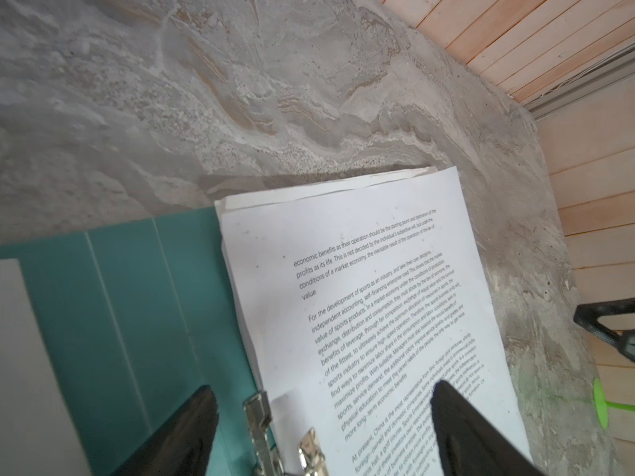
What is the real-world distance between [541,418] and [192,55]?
1.464 ft

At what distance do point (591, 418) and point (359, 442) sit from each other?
502mm

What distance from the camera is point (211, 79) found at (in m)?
0.137

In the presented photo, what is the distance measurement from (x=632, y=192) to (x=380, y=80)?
574mm

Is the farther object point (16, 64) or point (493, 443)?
point (16, 64)

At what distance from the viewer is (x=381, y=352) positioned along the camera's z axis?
0.543 ft

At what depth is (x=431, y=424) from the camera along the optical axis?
17.8 cm

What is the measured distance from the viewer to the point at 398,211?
20.4 centimetres

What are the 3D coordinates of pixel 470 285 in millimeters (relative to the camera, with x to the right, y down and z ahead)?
(145, 42, 247)

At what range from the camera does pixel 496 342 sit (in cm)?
25.5

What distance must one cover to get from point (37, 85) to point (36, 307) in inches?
2.87

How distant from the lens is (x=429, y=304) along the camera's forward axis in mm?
203

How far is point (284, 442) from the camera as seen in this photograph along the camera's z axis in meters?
0.120

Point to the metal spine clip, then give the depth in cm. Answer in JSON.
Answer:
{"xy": [259, 415], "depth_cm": 11.4}

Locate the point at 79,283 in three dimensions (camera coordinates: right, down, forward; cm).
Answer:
(-8.1, 1.5, 9.3)

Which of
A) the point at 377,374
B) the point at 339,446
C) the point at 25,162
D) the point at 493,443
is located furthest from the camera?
the point at 377,374

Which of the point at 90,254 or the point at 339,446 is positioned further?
the point at 339,446

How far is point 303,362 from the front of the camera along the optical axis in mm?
134
